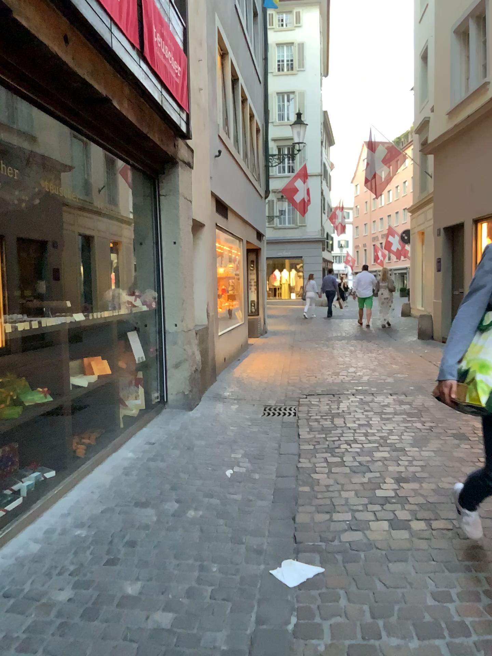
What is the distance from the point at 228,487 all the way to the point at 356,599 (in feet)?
4.73

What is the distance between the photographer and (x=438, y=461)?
3.87 metres

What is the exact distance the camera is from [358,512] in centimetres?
311

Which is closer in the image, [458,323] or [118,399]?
[458,323]

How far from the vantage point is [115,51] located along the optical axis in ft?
11.4

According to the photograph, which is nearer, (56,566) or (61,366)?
(56,566)

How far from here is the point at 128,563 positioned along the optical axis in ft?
8.43

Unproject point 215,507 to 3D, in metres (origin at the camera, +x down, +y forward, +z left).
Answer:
(1.10, 3.25, 0.18)

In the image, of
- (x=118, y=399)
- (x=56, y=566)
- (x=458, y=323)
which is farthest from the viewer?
(x=118, y=399)

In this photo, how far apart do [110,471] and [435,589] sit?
7.47ft

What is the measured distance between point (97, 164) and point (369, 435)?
3.14 m

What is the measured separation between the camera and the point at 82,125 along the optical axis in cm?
387

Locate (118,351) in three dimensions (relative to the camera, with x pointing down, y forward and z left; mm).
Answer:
(257, 4656, 1078)

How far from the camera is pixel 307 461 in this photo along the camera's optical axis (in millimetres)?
4078

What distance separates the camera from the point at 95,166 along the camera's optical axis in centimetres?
436

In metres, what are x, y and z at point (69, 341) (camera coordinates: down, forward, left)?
(0.14, 3.89, 1.24)

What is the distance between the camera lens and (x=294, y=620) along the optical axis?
215cm

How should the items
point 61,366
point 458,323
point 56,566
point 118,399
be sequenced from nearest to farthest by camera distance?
point 458,323, point 56,566, point 61,366, point 118,399

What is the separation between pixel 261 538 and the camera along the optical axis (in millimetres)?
2855

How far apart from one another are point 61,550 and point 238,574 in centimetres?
89

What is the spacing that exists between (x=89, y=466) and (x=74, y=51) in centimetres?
264

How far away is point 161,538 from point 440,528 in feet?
4.77
